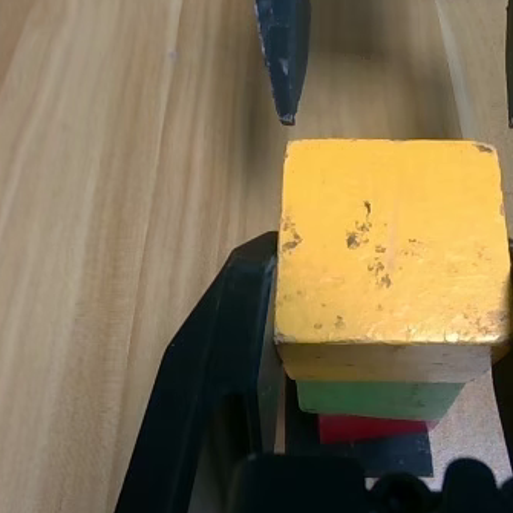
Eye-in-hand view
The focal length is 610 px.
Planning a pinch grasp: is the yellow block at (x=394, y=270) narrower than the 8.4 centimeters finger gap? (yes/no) Yes
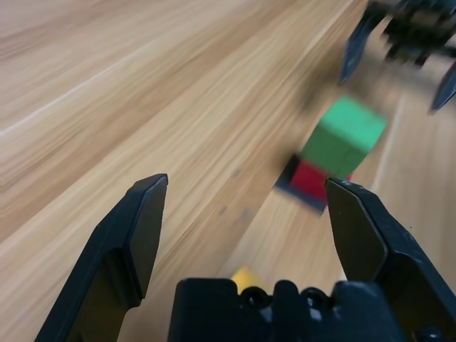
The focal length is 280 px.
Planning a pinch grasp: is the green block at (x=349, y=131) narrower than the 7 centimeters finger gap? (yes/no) Yes
